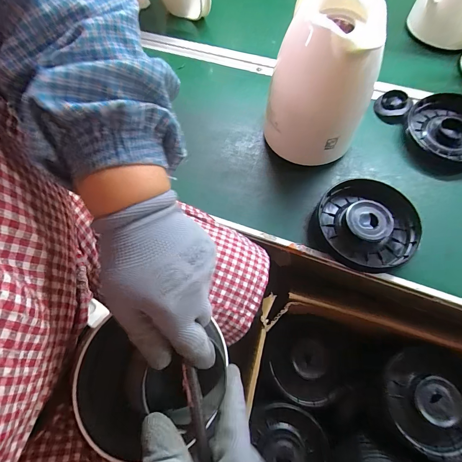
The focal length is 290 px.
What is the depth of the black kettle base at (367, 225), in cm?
41.4
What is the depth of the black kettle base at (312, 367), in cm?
49.2
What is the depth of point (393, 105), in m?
0.49
